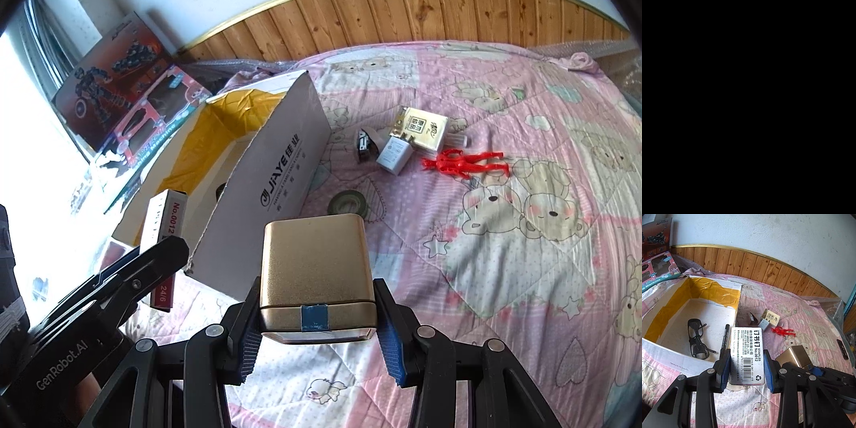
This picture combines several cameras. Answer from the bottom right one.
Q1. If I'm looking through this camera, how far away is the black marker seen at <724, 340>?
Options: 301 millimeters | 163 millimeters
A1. 301 millimeters

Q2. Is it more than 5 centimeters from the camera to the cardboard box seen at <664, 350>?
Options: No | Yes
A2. Yes

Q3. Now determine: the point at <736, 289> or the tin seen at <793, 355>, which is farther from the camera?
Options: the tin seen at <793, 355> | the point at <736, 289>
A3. the point at <736, 289>

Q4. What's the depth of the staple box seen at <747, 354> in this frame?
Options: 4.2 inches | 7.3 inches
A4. 4.2 inches

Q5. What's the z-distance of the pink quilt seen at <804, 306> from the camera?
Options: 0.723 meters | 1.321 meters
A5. 0.723 meters

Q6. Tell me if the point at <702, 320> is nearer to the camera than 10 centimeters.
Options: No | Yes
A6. No

